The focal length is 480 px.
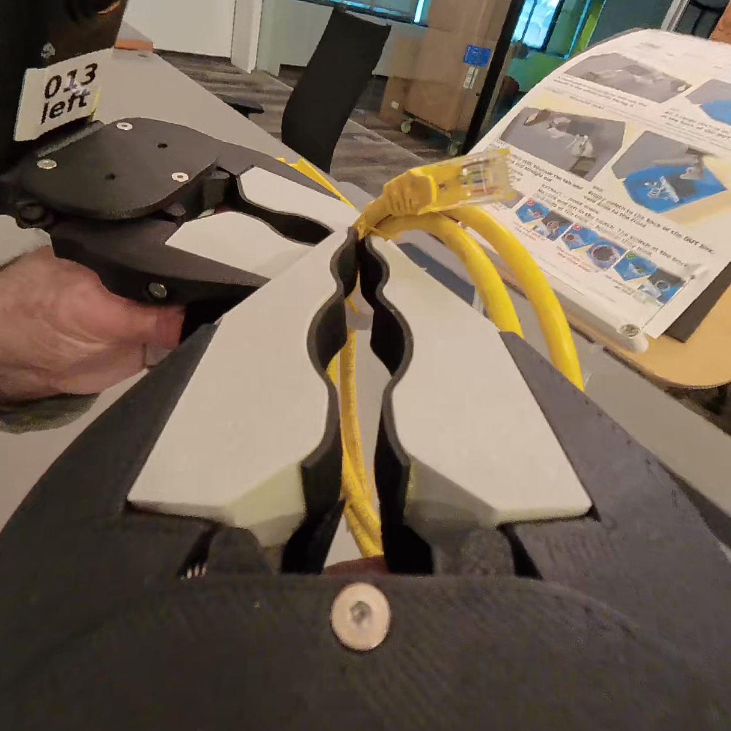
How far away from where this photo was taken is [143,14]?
4.120 meters

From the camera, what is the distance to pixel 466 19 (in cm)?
329.5

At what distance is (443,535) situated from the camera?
7.6 centimetres

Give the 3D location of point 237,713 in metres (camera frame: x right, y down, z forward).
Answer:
(-0.011, 0.030, 0.049)

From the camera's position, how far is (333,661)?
5.2 centimetres

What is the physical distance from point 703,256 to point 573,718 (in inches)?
18.84

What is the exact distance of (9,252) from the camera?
22.76 inches

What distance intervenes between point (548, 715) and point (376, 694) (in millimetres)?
15

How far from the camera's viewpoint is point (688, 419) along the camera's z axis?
64.1 centimetres

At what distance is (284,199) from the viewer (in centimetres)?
17.7

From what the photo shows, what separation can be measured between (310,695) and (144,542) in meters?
0.028

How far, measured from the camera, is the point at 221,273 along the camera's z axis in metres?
0.144

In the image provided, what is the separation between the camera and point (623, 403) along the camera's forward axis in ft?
2.087

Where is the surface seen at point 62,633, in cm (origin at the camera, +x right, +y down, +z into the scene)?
(-3.2, 2.7, 5.6)

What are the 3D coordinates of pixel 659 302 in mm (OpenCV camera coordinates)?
(252, -59, 417)

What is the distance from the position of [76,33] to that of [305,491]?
0.508 ft

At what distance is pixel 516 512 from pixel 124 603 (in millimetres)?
47
